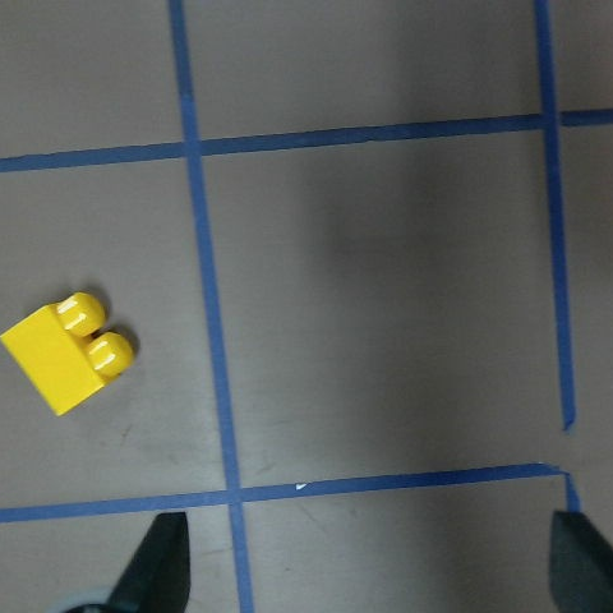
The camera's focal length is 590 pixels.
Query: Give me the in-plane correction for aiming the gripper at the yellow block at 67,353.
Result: Left: 18.0 cm, up: 0.5 cm
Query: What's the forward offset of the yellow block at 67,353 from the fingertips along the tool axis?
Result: 21.7 cm
